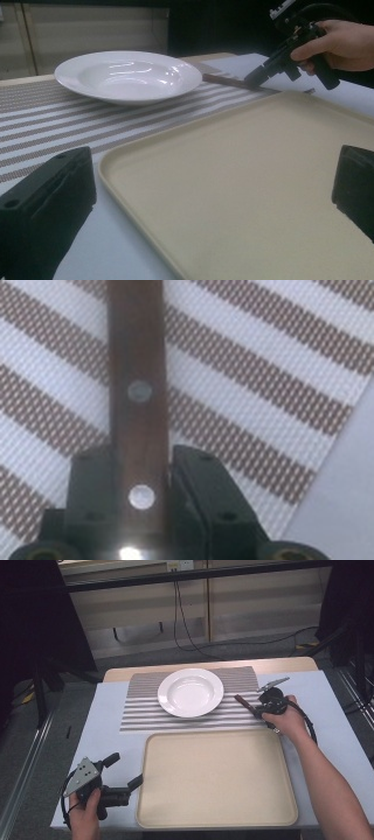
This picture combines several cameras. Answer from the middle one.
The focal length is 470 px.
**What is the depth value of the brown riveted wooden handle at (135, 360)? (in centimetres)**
9.6 centimetres.

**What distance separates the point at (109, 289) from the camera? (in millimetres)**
103 millimetres.

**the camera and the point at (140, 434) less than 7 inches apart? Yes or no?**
Yes.

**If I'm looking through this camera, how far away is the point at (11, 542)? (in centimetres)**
10.0 centimetres.

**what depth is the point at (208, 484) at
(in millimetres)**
80 millimetres.

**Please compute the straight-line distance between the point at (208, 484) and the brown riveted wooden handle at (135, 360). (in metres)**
0.032 metres.

